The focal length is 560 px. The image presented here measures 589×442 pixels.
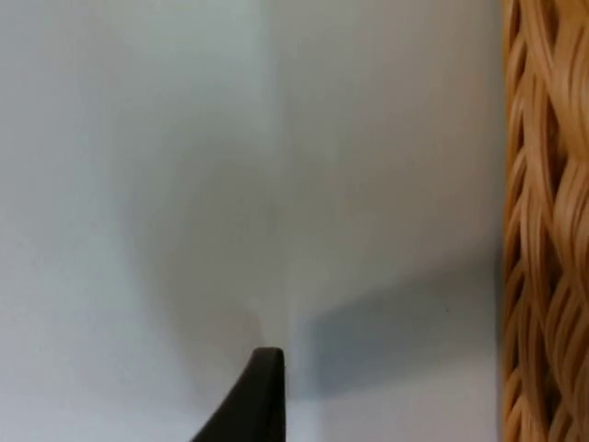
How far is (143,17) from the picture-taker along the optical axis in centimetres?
10.4

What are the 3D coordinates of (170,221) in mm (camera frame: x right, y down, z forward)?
(-26, -2, 114)

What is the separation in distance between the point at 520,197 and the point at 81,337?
0.310 feet

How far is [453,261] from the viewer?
0.434 feet

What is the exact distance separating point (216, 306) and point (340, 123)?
4.7 centimetres

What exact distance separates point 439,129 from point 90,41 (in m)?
0.072

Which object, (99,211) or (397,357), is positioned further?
(397,357)

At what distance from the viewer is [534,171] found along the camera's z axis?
4.37 inches

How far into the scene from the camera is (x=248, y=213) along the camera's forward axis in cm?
11.8

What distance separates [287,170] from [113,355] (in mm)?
53

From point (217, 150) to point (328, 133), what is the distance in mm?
23

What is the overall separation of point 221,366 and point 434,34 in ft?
0.277

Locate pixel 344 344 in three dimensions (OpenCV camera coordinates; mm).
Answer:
(11, 26, 131)

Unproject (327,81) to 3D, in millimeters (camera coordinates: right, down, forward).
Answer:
(6, -30, 115)

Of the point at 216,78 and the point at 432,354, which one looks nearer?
the point at 216,78

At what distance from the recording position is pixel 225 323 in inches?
4.82

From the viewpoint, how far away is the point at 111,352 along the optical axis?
0.118m

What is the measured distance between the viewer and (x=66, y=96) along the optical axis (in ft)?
0.342

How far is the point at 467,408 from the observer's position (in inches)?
5.64

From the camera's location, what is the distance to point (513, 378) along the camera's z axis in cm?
13.0
